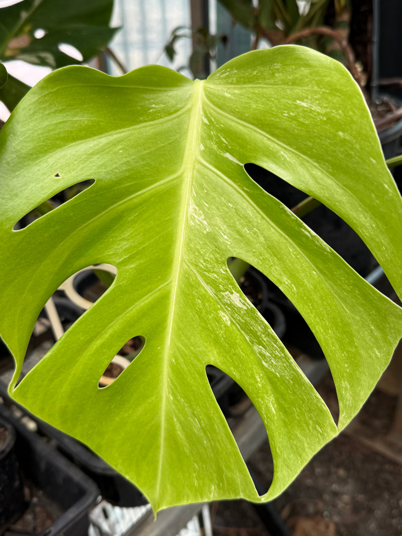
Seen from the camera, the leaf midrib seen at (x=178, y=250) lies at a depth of 39 cm.
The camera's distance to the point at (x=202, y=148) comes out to 40 cm.
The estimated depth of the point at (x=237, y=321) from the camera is 39 cm.
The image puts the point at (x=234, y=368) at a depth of 39 cm.
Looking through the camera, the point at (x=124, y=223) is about 40 cm away.
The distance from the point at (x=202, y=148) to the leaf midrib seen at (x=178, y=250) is 7 cm.
